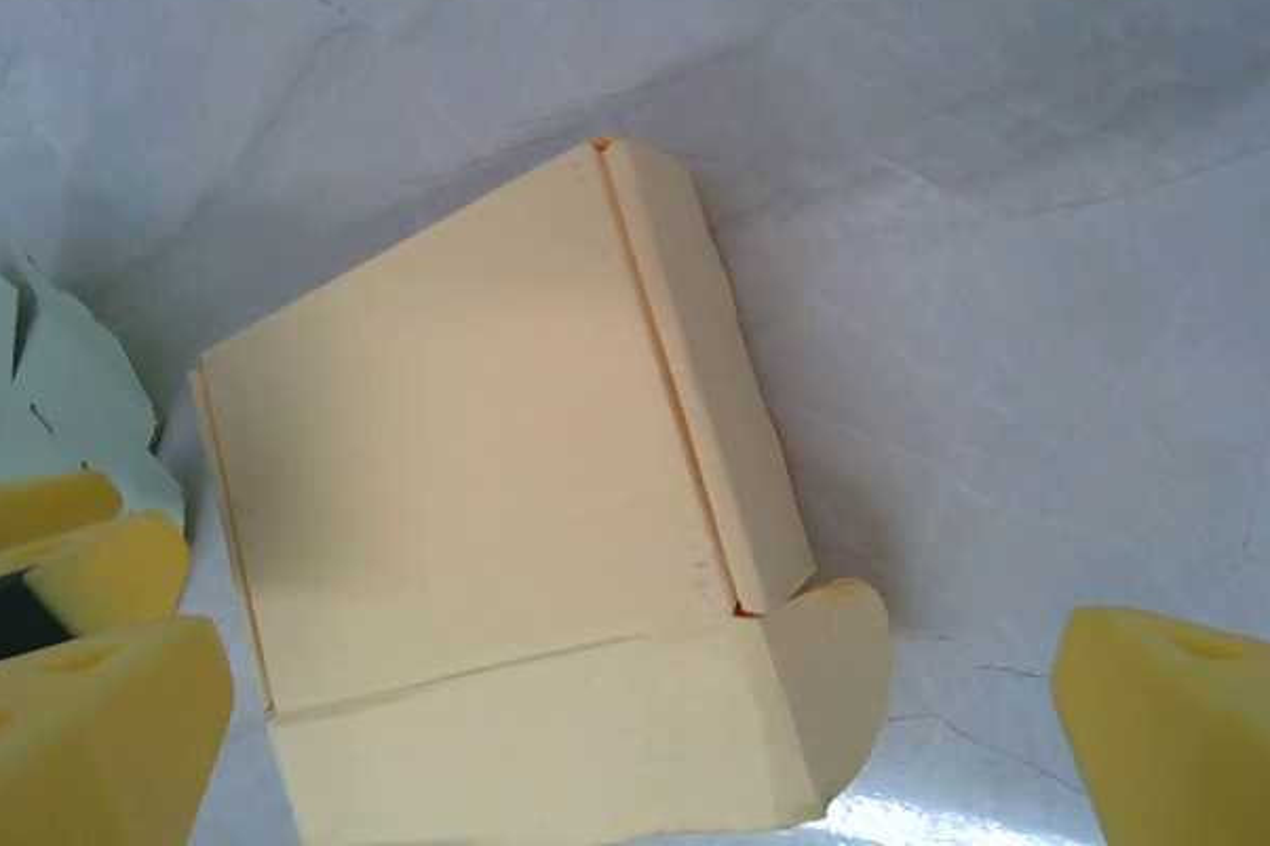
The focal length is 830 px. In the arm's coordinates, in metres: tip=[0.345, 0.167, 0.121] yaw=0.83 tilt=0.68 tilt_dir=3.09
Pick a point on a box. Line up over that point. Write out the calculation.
Box: pixel (467, 486)
Going straight down, the gripper lands at: (854, 512)
Offset right in the image: about -0.078 m
Offset up in the image: about 0.008 m
Image right, in the arm's axes = (cos(yaw), sin(yaw)) = (cos(0.83), sin(0.83)) = (0.675, 0.738)
Image up, in the arm's axes = (-sin(yaw), cos(yaw)) = (-0.738, 0.675)
Move = offset right * image right + offset up * image up = -0.078 * (0.675, 0.738) + 0.008 * (-0.738, 0.675) = (-0.059, -0.052) m
Goal = tip + move = (0.345, 0.167) + (-0.059, -0.052) = (0.286, 0.115) m
Distance to move = sqrt((-0.059)^2 + (-0.052)^2) = 0.079 m
Already lined up (within 0.02 m)? 0.079 >= 0.02, so no
